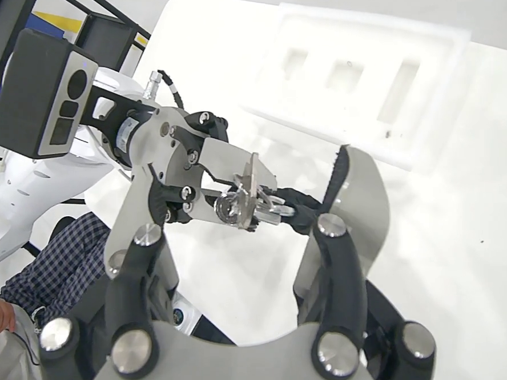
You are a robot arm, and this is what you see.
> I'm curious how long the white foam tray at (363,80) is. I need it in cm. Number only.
29.5
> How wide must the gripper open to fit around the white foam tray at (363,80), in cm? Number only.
20.9
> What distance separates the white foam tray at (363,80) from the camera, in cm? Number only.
41.3
